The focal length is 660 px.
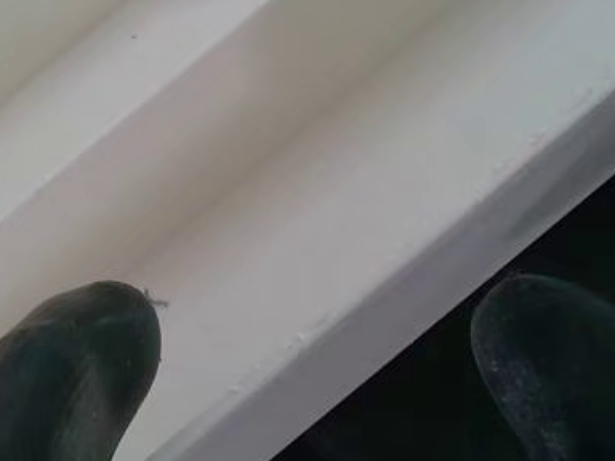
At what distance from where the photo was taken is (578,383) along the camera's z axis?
3.05 inches

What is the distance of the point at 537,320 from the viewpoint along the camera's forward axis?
8.0 cm

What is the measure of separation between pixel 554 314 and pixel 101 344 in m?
0.06

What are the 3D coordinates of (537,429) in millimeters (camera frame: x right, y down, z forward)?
(28, 24, 80)

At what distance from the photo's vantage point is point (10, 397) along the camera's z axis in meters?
0.06

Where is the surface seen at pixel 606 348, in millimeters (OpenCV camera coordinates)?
(34, 13, 76)

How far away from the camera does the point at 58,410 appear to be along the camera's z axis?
0.217ft

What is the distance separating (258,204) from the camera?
0.18m

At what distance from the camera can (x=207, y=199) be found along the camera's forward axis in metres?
0.19

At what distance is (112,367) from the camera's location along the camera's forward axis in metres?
0.08

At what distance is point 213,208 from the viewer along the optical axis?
0.615 ft

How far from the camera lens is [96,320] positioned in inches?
3.24

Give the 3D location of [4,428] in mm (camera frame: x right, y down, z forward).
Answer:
(-30, 19, 61)
